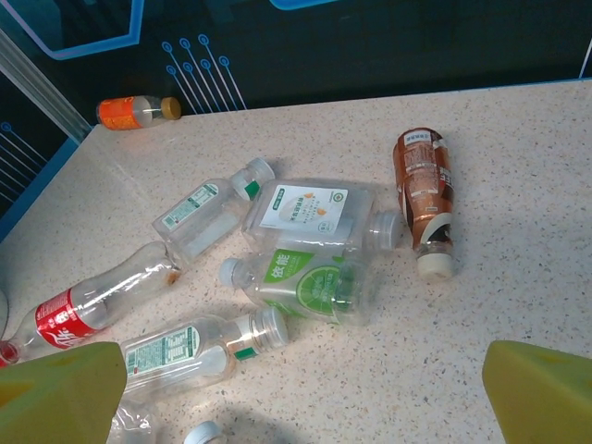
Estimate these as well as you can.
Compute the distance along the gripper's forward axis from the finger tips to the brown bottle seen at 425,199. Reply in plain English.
The along-axis distance from the fingertips to the brown bottle seen at 425,199 works out to 26.5 cm.

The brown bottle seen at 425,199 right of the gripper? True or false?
true

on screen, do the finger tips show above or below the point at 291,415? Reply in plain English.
The finger tips appear above the point at 291,415 in the picture.

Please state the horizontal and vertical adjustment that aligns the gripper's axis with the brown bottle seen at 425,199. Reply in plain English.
The sideways and vertical offset from the gripper's axis to the brown bottle seen at 425,199 is 12.5 cm right and 6.3 cm down.

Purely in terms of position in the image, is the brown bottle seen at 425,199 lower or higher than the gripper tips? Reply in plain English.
The brown bottle seen at 425,199 is higher in the image.

